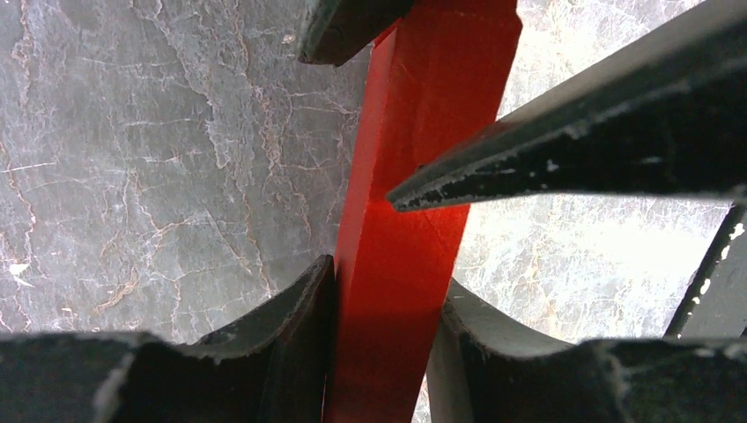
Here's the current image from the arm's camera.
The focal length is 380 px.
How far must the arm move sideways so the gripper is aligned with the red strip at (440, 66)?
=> 0.014 meters right.
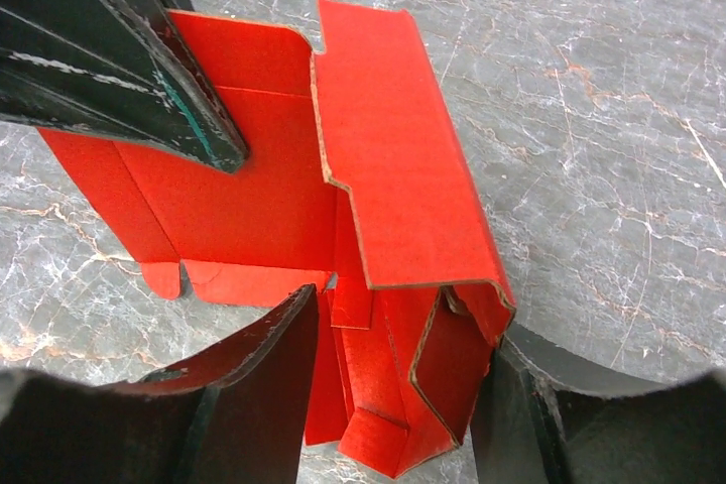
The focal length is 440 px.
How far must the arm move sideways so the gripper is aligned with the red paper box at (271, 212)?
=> 0.049 meters left.
